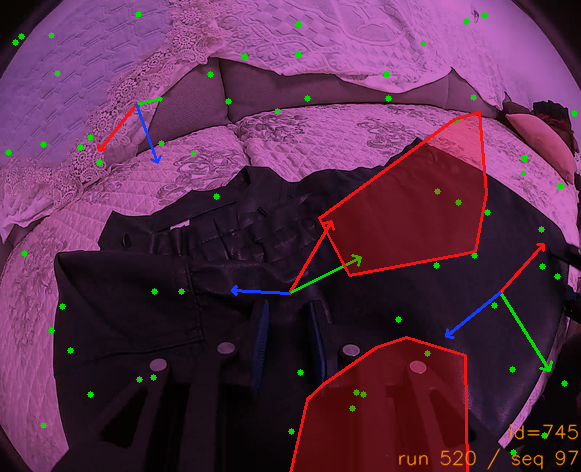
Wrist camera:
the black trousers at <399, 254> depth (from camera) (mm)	123
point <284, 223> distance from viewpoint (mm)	159
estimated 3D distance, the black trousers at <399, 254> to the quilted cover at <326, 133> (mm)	262
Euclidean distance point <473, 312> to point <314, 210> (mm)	130
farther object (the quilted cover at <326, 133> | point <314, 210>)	quilted cover at <326, 133>
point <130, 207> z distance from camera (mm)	229
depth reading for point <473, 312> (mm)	95
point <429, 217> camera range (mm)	142
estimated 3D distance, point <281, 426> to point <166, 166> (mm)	344
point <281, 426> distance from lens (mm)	73
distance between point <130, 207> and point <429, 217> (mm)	317
